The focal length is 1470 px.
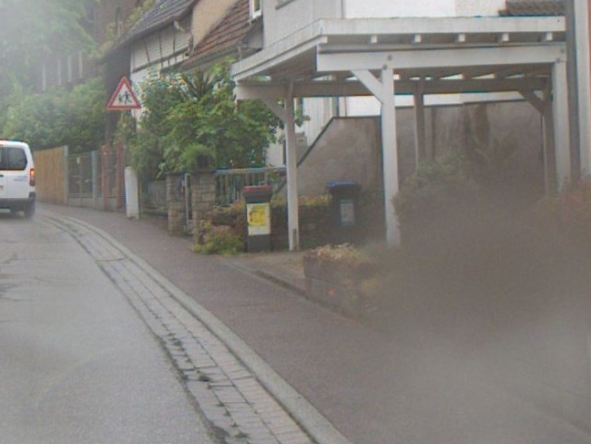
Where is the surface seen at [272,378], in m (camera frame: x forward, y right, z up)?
(10.00, -0.16, -1.00)

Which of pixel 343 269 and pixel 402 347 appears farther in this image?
pixel 343 269

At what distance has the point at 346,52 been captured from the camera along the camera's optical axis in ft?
52.2

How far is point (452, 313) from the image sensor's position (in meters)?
10.7

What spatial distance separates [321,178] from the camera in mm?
22845

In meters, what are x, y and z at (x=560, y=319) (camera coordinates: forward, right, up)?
(8.57, 1.48, -0.52)

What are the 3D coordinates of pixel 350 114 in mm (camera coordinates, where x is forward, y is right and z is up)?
(26439, 965, 1820)

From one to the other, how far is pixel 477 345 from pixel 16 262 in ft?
38.5

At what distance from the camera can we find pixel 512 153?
23.1 meters

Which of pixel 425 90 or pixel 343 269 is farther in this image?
pixel 425 90

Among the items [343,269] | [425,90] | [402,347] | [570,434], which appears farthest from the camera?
[425,90]

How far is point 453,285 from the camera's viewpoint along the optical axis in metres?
12.2

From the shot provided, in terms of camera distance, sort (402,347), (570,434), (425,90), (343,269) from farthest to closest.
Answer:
1. (425,90)
2. (343,269)
3. (402,347)
4. (570,434)

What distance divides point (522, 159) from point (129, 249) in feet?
20.5

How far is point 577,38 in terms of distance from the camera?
15134mm

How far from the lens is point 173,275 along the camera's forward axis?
18130mm

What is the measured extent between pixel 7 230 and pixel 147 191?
4106mm

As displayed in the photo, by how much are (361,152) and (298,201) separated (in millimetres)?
1880

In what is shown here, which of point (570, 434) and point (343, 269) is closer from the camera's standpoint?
point (570, 434)

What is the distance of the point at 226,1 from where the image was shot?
39641 millimetres

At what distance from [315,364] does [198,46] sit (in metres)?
29.3

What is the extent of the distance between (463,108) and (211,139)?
5.19 meters

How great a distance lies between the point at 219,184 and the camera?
88.7 feet
